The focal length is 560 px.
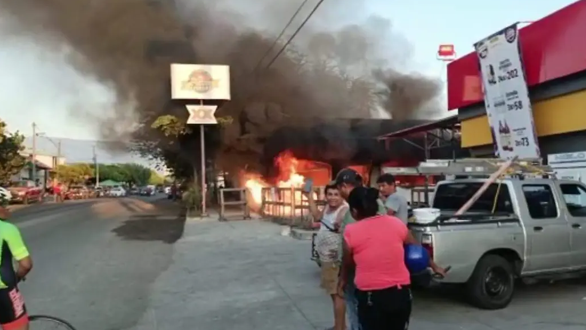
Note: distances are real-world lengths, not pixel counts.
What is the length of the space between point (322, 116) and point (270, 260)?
1768cm

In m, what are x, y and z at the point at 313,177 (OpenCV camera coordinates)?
(1.03, 0.64, 27.90)

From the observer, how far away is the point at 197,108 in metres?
22.3

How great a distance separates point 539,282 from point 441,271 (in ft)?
10.3

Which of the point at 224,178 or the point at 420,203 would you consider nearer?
the point at 420,203

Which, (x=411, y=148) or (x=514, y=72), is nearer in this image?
(x=514, y=72)

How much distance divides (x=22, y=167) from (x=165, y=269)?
40231 mm

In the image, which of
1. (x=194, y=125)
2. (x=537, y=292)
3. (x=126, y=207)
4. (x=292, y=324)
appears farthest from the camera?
(x=126, y=207)

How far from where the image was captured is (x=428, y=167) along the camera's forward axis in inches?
263

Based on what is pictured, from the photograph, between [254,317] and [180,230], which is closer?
[254,317]

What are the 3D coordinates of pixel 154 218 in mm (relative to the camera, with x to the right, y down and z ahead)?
(-5479, 2110, 22173)

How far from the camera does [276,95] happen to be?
26726mm

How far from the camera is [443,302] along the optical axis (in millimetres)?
6617

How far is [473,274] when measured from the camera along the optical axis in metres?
6.16

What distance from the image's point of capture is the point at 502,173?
22.1 feet

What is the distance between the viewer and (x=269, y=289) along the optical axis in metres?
7.79

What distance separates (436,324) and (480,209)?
6.17 feet

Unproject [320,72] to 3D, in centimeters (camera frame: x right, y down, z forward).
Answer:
(135, -456, 2756)

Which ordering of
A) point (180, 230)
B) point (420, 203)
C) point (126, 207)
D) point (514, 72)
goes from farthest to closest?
point (126, 207) > point (180, 230) > point (514, 72) > point (420, 203)

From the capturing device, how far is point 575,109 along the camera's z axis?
1197 cm

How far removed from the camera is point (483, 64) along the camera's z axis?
14.2 m

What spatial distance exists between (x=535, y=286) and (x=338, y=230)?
386 centimetres

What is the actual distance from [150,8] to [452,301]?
74.1ft
